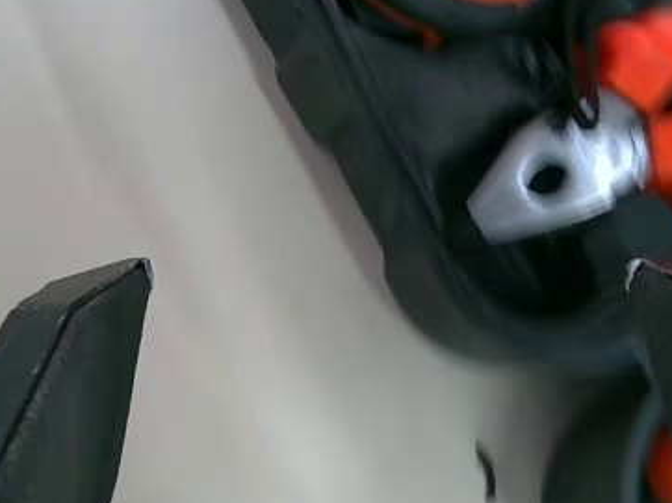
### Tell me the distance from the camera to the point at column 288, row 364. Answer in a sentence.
From where the picture was taken, the point at column 288, row 364 is about 143 mm away.

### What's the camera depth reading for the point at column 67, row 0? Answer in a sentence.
The point at column 67, row 0 is at a depth of 145 mm.

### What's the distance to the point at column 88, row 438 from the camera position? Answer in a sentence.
From the lens, the point at column 88, row 438 is about 77 mm away.

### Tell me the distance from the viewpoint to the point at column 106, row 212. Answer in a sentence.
From where the picture was taken, the point at column 106, row 212 is about 137 mm away.

